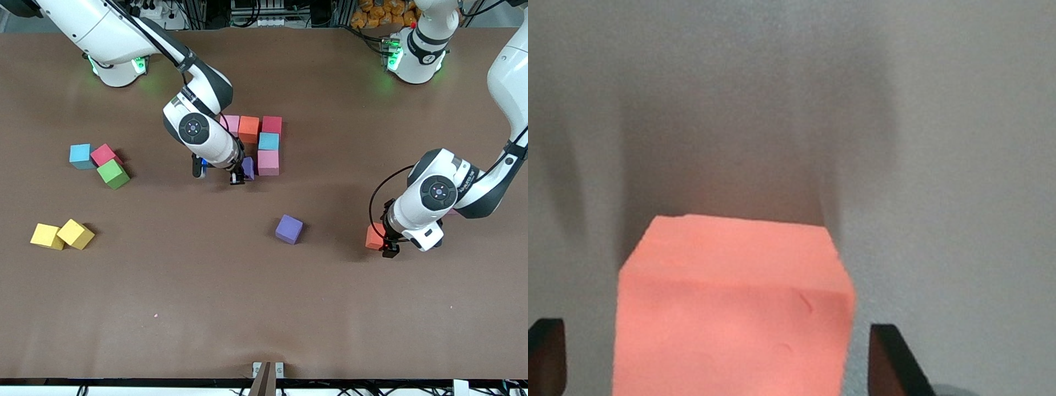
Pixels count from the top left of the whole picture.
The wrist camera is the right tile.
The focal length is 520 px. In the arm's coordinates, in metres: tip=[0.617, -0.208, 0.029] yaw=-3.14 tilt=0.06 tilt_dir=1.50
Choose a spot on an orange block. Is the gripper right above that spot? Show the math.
Orange block: at (727, 358)
Where the gripper would land: (718, 350)
Error right in the image: about 0.004 m
Error up in the image: about 0.013 m
Image right, in the arm's axes = (cos(yaw), sin(yaw)) = (cos(-3.14), sin(-3.14)) = (-1.000, -0.002)
Image up, in the arm's axes = (-sin(yaw), cos(yaw)) = (0.002, -1.000)
Move = error right * image right + error up * image up = 0.004 * (-1.000, -0.002) + 0.013 * (0.002, -1.000) = (-0.004, -0.013) m
Goal = tip + move = (0.617, -0.208) + (-0.004, -0.013) = (0.613, -0.221) m
Distance to move = sqrt((-0.004)^2 + (-0.013)^2) = 0.014 m
Lined up (within 0.02 m)? 0.014 < 0.02, so yes
